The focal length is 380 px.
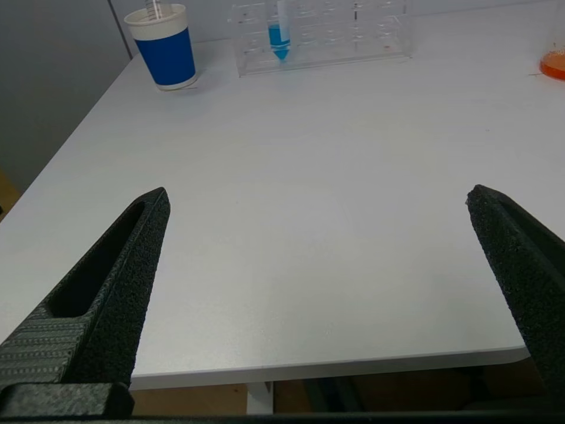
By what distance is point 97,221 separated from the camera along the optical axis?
0.34 meters

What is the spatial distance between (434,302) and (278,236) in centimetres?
12.0

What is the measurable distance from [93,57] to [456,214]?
77.7 cm

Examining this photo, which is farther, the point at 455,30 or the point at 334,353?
the point at 455,30

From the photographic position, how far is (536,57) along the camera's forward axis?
1.473ft

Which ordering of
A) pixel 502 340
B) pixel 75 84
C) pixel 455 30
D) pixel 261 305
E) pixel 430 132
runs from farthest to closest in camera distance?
pixel 75 84, pixel 455 30, pixel 430 132, pixel 261 305, pixel 502 340

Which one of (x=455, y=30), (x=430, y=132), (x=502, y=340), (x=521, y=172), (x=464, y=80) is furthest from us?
(x=455, y=30)

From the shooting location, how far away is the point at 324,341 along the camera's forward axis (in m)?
0.22

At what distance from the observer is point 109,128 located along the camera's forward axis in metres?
0.46

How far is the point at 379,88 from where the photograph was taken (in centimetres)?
44.5

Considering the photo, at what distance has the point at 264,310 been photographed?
24.5cm

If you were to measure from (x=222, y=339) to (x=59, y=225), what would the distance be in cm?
20.3

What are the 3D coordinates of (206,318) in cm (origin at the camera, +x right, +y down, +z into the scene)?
(-4.9, 6.9, 24.7)

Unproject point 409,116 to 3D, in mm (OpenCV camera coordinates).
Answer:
(132, -99, 389)

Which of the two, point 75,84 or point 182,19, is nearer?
point 182,19

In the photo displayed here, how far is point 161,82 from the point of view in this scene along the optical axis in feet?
1.69

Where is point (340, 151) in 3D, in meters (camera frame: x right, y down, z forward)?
(0.056, -0.057, 0.360)

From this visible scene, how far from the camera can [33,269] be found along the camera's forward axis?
0.994 feet

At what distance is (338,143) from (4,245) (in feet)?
1.02

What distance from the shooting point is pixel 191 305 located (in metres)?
0.26

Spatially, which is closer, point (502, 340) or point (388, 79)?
point (502, 340)

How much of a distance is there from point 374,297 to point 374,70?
0.34m

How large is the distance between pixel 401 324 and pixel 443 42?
17.93 inches
